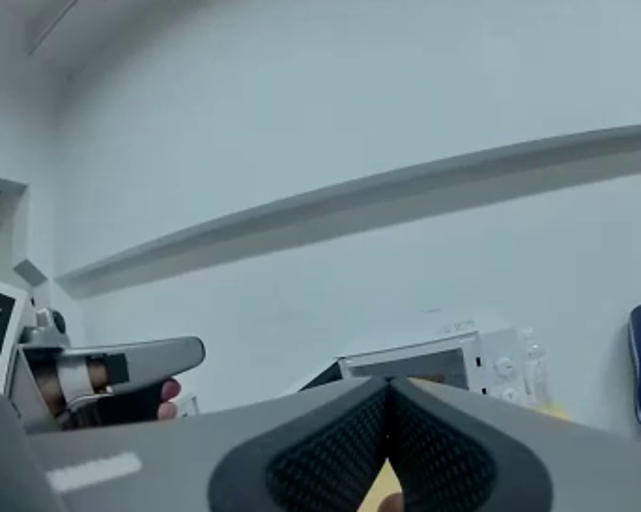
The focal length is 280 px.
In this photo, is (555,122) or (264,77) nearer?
(555,122)

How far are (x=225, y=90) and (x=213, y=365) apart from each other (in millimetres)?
1264

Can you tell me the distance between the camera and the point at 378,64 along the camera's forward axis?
36.21 inches

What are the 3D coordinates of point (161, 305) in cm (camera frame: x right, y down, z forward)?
(-86.0, 26.3, 149.4)

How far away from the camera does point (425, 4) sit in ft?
2.815

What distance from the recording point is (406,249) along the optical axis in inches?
39.82

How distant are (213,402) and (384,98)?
155.3cm

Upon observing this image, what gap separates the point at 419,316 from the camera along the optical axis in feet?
3.215

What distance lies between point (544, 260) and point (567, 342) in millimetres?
330

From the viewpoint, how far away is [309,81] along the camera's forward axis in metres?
1.025

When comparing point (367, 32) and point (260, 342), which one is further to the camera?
point (260, 342)

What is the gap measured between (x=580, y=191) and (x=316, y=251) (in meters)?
1.073

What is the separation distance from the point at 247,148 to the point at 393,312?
2.821 feet

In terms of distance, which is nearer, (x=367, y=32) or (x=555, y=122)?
(x=555, y=122)

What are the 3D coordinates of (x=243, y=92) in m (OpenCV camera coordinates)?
(-0.359, -0.697, 1.146)

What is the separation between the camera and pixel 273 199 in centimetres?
104.9

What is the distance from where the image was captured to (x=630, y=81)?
534 mm

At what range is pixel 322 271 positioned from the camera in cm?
113.8

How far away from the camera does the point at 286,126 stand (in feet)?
3.437

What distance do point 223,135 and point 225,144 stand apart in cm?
4.9

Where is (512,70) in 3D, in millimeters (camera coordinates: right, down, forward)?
(645, -672, 727)
